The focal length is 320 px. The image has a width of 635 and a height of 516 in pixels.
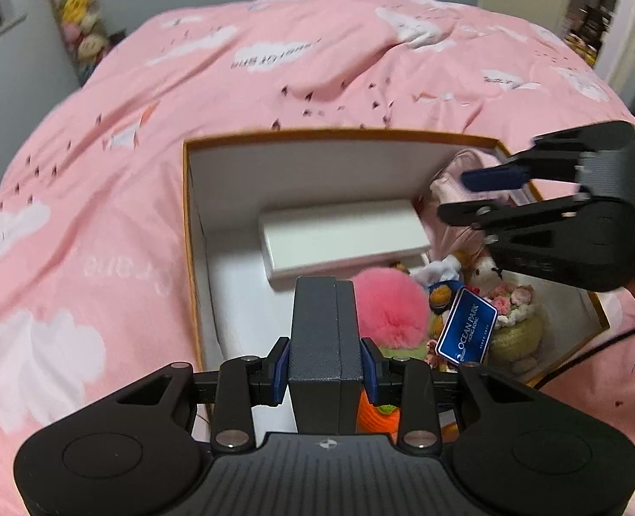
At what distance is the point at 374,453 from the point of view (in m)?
0.054

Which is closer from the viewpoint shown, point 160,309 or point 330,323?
point 330,323

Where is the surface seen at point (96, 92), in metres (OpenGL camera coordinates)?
(-0.455, 0.343, -0.471)

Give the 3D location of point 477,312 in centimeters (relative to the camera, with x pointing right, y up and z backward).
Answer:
(12.0, -4.0, -21.6)

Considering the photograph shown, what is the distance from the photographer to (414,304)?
22.4 cm

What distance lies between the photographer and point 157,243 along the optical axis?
0.241m

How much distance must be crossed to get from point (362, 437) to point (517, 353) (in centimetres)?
21.9

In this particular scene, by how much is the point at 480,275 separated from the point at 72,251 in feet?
1.359

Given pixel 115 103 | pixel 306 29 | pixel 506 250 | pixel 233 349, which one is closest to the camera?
pixel 506 250

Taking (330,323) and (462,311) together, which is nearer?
(330,323)

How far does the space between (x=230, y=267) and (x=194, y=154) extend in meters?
0.111

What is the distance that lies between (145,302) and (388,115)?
1.220ft

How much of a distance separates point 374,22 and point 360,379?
0.704 meters

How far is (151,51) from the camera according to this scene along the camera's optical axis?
59.9 cm

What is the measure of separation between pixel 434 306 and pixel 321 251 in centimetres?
10.5

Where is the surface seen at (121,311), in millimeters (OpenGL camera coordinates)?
(-140, -37, -194)

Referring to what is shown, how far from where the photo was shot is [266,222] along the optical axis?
0.916ft

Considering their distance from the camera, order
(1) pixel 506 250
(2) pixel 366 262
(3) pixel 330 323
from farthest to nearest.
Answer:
1. (2) pixel 366 262
2. (1) pixel 506 250
3. (3) pixel 330 323

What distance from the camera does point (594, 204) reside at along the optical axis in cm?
13.4

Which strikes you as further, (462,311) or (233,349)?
(233,349)

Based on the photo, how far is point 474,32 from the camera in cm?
71.9

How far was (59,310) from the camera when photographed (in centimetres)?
18.7

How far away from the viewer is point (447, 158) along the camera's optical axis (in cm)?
27.6
